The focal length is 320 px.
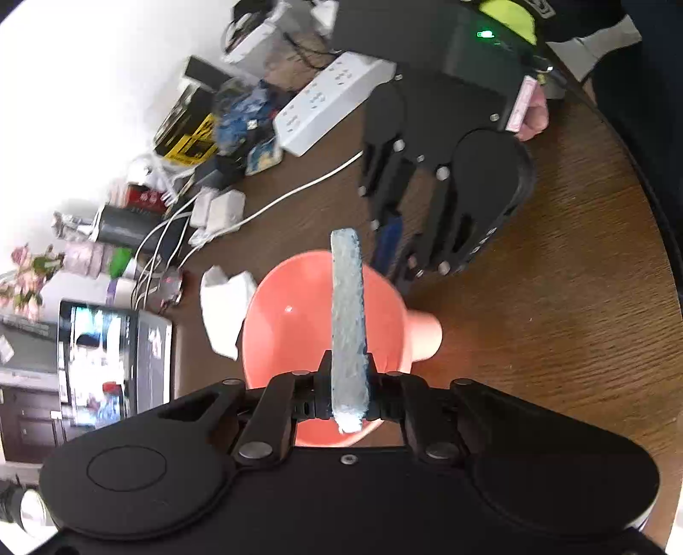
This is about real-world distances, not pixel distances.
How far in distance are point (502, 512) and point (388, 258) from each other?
0.198 m

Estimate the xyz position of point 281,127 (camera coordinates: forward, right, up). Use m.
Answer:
(0.350, -0.082, 0.185)

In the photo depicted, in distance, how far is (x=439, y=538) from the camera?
0.111ft

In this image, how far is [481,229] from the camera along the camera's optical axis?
143 millimetres

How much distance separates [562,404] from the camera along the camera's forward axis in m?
0.166

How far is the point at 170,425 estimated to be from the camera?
6.2 centimetres

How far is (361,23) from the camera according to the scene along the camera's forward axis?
0.337 feet

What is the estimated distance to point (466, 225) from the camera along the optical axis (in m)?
0.155

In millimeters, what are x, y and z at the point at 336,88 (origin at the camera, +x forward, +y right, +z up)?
(303, -15, 209)

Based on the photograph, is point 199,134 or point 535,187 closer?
point 535,187

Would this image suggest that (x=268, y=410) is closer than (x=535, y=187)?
Yes

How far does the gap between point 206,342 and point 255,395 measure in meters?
0.394

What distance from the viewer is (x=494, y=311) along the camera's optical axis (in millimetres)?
208

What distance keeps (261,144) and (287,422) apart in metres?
0.416

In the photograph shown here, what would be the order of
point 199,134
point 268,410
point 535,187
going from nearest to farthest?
point 268,410 → point 535,187 → point 199,134

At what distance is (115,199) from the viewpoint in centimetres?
58.2

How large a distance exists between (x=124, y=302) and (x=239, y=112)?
596 millimetres

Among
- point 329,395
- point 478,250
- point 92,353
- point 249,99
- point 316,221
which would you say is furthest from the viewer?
point 92,353

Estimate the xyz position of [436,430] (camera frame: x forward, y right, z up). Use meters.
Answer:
(0.066, 0.020, -0.035)

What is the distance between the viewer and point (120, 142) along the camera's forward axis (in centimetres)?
50.7

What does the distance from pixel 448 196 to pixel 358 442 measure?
219mm

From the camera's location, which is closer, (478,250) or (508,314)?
(478,250)

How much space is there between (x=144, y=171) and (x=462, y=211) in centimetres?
66.9
